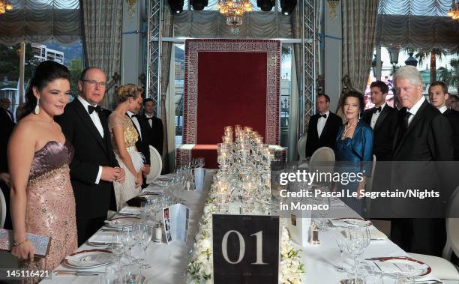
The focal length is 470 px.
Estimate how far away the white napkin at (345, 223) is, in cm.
264.3
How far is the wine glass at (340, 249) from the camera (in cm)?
181.2
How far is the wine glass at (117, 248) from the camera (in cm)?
174.4
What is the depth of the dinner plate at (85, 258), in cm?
194.8
